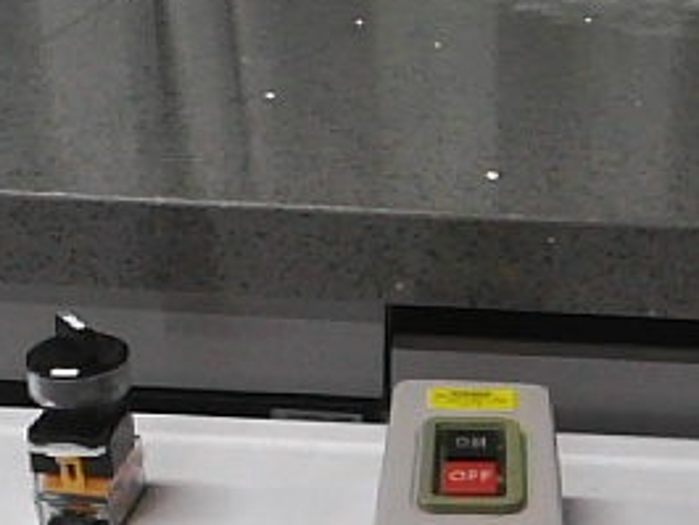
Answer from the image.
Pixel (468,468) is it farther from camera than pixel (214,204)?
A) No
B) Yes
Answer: A) No
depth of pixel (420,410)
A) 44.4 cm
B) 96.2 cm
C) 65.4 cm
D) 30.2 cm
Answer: A) 44.4 cm
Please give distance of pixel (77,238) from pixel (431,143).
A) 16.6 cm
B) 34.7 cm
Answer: A) 16.6 cm
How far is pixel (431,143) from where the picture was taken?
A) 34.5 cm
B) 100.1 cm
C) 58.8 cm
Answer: C) 58.8 cm
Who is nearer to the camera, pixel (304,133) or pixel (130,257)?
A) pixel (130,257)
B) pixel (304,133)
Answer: A) pixel (130,257)
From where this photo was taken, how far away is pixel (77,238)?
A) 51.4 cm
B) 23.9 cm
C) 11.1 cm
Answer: A) 51.4 cm
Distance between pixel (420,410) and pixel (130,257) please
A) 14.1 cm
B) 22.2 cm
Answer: A) 14.1 cm
